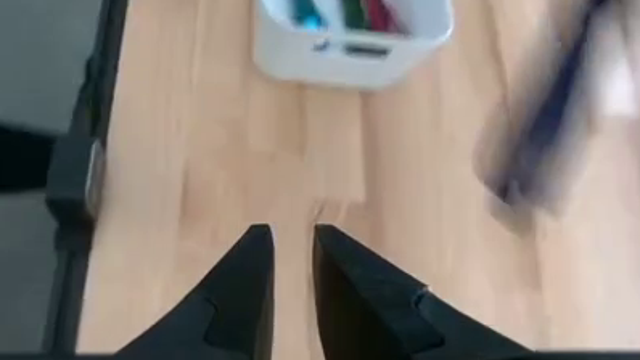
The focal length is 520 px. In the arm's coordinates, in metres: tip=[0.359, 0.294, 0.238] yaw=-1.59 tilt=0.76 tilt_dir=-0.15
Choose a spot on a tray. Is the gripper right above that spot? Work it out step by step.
Tray: pixel (414, 15)
Where the gripper would land: (216, 329)
Gap right in the image: about 0.149 m
Gap up in the image: about 0.243 m
Image right, in the arm's axes = (cos(yaw), sin(yaw)) = (cos(-1.59), sin(-1.59)) = (-0.019, -1.000)
Image up, in the arm's axes = (-sin(yaw), cos(yaw)) = (1.000, -0.019)
Move = gap right * image right + gap up * image up = 0.149 * (-0.019, -1.000) + 0.243 * (1.000, -0.019) = (0.240, -0.154) m
Target = tip + move = (0.359, 0.294) + (0.240, -0.154) = (0.599, 0.140) m
Distance to move = sqrt(0.240^2 + (-0.154)^2) = 0.285 m
Lined up (within 0.02 m)? 0.285 >= 0.02, so no
